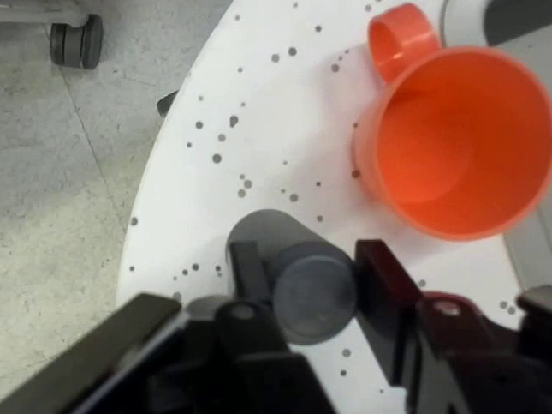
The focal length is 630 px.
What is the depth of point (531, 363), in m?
0.116
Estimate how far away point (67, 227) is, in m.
0.770
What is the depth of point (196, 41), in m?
0.759
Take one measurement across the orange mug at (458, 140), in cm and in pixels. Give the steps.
Actual size ≈ 5.6 cm
Edges: (377, 96), (546, 188)
Apparent size = √((546 − 377)² + (188 − 96)²) = 192 px
